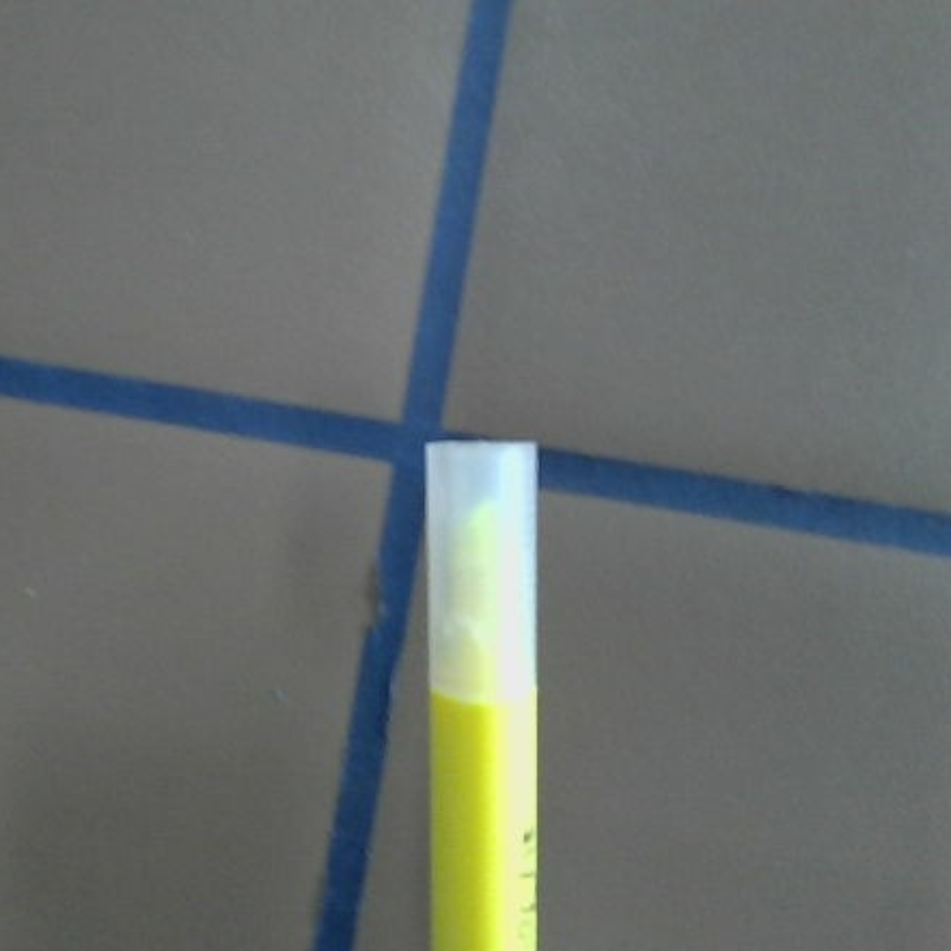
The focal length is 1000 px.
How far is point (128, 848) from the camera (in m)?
0.249
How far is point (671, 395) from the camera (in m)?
0.245
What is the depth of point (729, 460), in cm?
24.3
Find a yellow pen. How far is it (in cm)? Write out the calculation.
Position in the image: (481, 820)
Edge pixels: (429, 739), (537, 738)
Apparent size = sqrt((537 - 429)^2 + (739 - 738)^2) = 108 px
Physical size ≈ 1.7 cm
Depth = focal length * physical size / apparent size = 1000 * 1.7 / 108 = 15.7 cm
